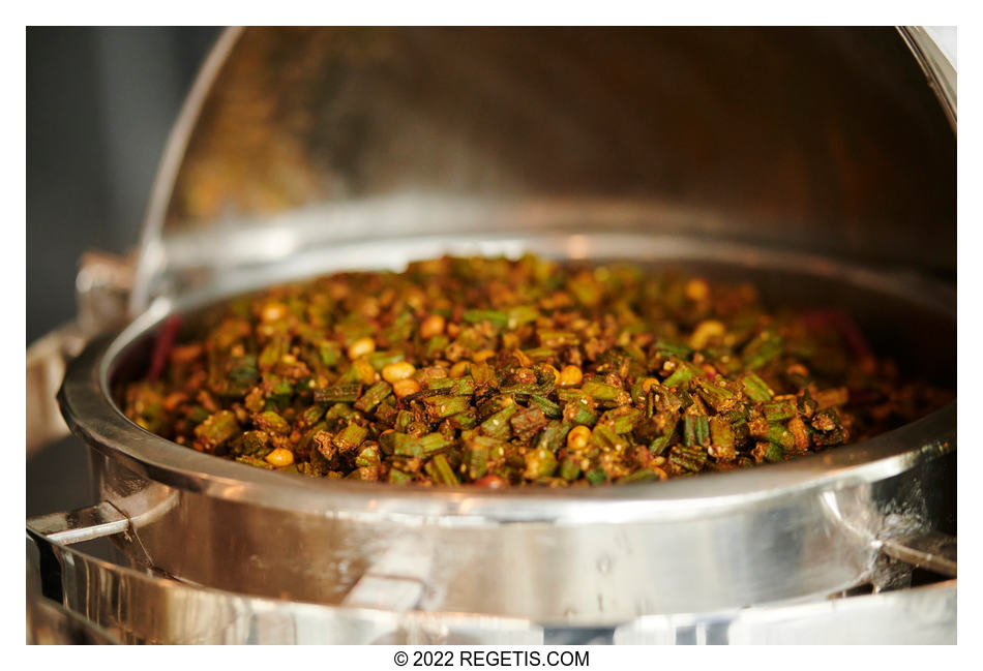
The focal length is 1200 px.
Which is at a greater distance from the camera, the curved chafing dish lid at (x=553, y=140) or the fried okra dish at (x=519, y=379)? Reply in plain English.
The curved chafing dish lid is the farther one.

